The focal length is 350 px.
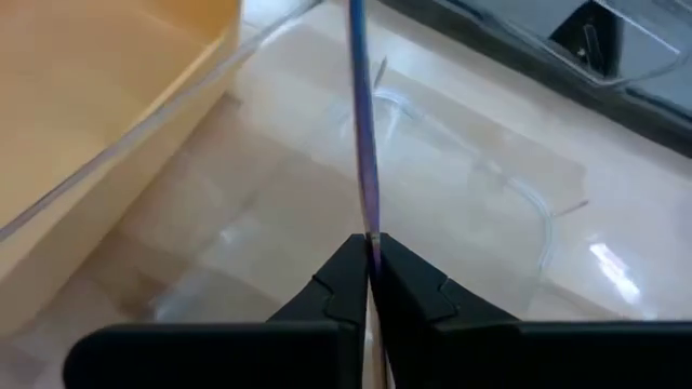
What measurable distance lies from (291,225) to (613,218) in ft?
0.663

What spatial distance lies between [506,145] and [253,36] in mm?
176

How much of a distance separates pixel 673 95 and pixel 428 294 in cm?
32.1

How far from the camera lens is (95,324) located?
0.144 m

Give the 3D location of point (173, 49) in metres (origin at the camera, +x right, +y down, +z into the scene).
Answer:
(-0.096, -0.083, 0.199)

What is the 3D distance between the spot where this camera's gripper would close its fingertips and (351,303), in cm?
4.5

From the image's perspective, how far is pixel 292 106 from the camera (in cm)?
20.6

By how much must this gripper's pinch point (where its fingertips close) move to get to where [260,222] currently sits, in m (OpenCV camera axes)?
(-0.052, -0.005, 0.066)

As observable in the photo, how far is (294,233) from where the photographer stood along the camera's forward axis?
0.580 ft

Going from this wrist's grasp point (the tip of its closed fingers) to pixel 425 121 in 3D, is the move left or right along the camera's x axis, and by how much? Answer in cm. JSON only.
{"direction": "right", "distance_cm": 4.1}

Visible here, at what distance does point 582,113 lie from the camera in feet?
0.830

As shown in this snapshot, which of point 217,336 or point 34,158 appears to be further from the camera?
point 34,158

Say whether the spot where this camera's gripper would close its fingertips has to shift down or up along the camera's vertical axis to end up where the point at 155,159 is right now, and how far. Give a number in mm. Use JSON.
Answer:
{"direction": "up", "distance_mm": 34}

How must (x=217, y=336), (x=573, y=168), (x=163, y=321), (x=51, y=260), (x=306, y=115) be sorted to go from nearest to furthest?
(x=217, y=336) → (x=51, y=260) → (x=163, y=321) → (x=306, y=115) → (x=573, y=168)

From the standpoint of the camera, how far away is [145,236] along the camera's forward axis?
0.161 meters

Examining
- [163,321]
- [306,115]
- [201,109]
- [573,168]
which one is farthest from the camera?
[573,168]

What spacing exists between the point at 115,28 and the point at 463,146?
8.45 inches

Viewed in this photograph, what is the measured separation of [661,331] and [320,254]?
14.7 cm

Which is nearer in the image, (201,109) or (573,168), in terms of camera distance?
(201,109)

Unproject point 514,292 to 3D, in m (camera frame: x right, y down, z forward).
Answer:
(0.092, 0.053, 0.188)

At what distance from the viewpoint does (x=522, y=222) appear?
8.14 inches

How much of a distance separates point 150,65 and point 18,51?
6.2 centimetres

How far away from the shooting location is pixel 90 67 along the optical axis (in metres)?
0.186

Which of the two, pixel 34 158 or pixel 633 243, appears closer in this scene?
pixel 34 158

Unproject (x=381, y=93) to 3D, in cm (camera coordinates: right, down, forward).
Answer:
(2.4, -6.4, 22.4)

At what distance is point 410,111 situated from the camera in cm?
22.2

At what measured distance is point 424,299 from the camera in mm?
66
